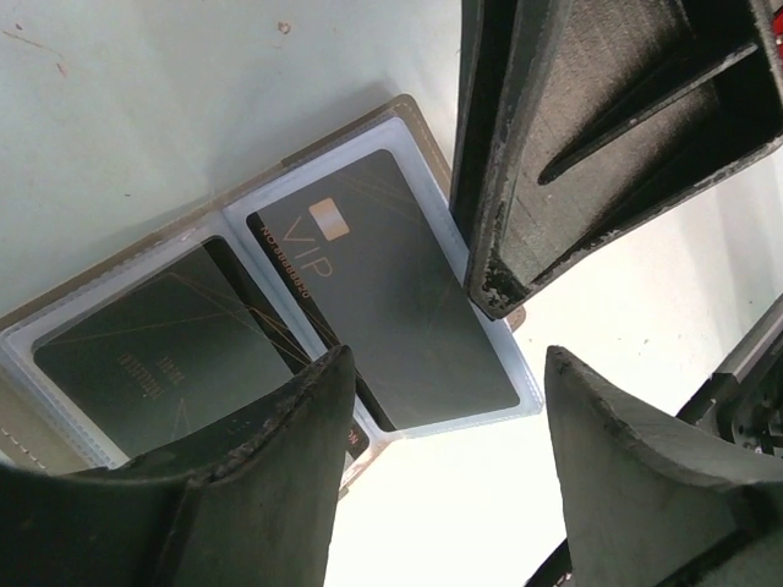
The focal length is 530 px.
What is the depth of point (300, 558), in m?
0.096
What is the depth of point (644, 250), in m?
0.295
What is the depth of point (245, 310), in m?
0.155
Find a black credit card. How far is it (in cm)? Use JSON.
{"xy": [345, 237], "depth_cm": 14.7}
